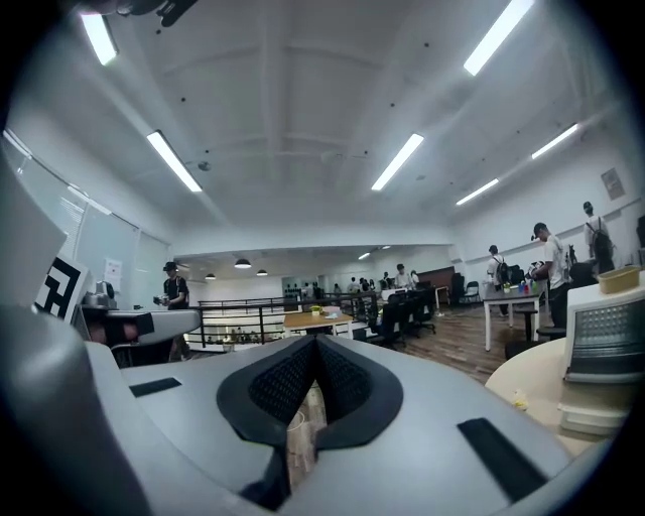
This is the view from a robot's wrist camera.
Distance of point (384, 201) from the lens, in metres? 3.738 m
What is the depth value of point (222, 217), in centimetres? 301.1 cm
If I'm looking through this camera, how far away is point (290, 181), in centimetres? 310.3 cm
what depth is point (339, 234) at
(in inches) 131.2 in
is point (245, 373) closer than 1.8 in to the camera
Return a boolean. false
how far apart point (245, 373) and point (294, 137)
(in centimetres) 296.8 cm
